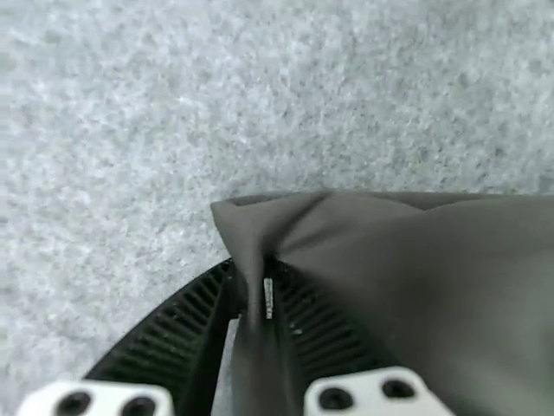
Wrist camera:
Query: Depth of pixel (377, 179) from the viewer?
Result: 12.4 cm.
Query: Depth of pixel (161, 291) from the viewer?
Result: 12.5 cm.
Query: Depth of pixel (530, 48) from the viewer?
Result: 12.1 cm.
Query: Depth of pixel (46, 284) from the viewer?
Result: 12.0 cm.
